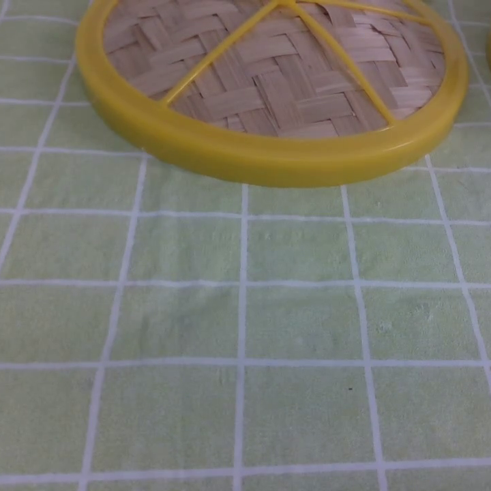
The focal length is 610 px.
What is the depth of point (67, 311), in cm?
23.3
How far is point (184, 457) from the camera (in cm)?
20.2
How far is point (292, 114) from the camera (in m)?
0.30
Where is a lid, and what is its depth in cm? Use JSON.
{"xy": [288, 69], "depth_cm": 30.8}
